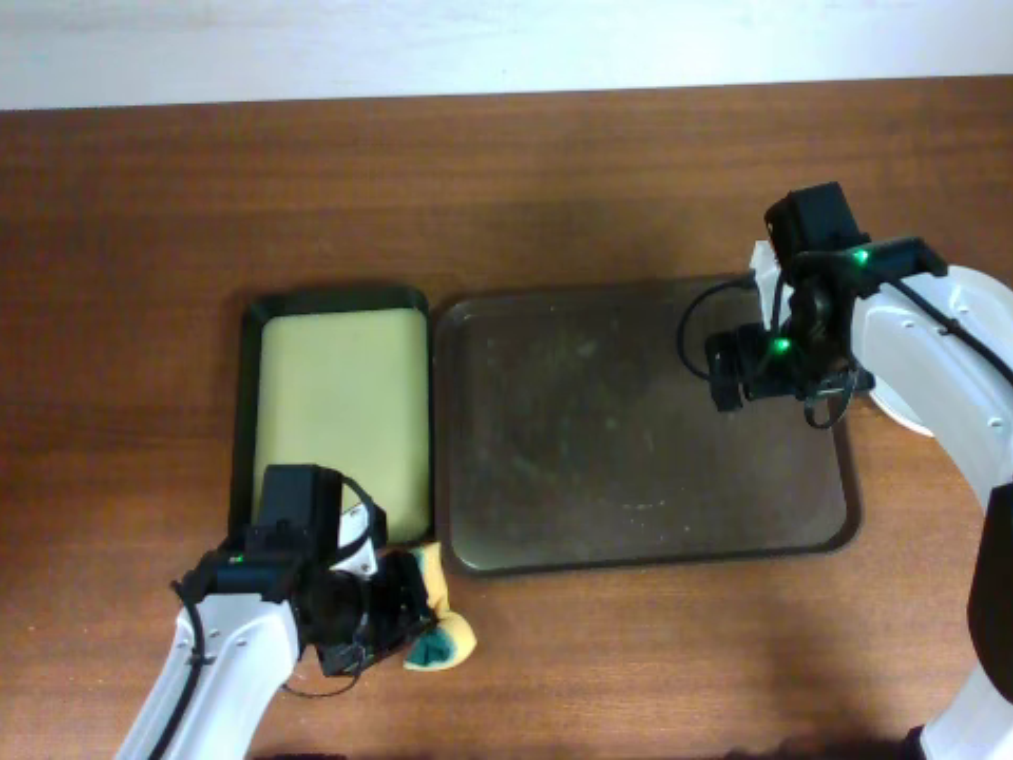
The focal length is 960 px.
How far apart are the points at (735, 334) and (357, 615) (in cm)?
37.5
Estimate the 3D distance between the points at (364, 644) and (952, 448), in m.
0.47
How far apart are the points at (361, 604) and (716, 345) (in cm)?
35.5
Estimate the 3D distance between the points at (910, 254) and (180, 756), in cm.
51.8
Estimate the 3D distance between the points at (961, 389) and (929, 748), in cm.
29.2
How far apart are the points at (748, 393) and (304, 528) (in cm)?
36.2
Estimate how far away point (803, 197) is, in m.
0.71
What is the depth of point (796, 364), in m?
0.76
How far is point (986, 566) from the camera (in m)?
0.49
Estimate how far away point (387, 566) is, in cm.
78.1
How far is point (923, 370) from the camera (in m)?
0.56
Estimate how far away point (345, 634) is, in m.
0.72
